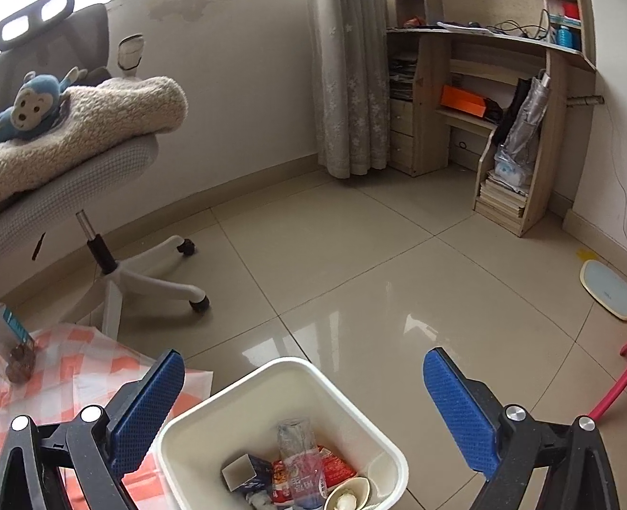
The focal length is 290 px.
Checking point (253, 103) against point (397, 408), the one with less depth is point (397, 408).
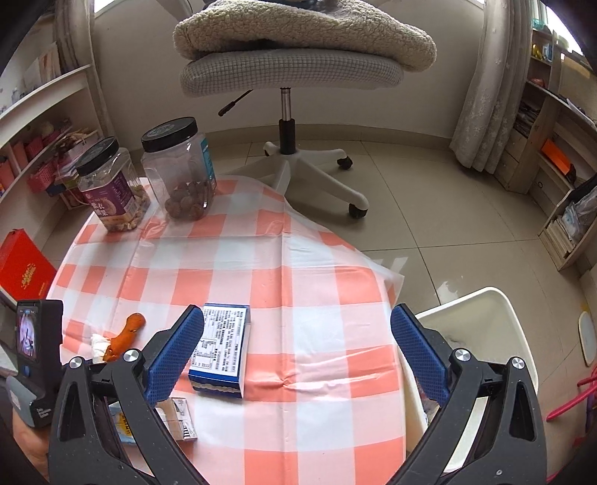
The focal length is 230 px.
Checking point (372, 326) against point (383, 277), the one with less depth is point (372, 326).
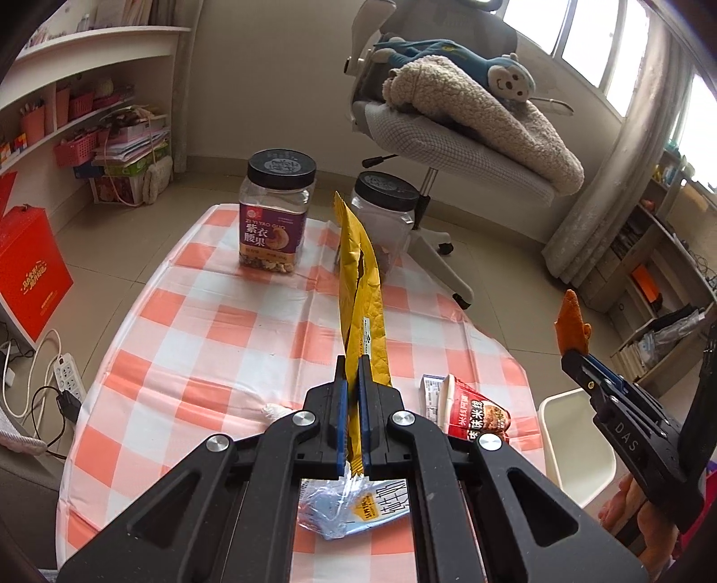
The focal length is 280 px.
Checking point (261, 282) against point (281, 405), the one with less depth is point (281, 405).
